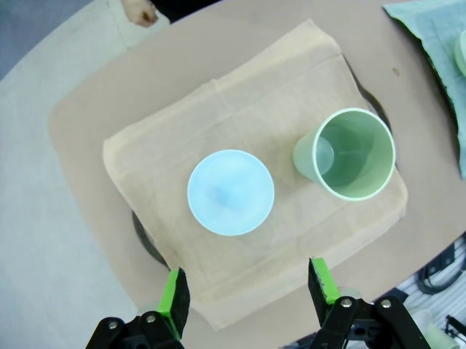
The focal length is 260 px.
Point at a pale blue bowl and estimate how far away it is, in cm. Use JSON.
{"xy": [230, 185], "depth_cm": 35.7}
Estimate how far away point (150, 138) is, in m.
0.371
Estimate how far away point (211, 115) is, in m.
0.374
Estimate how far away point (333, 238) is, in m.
0.415
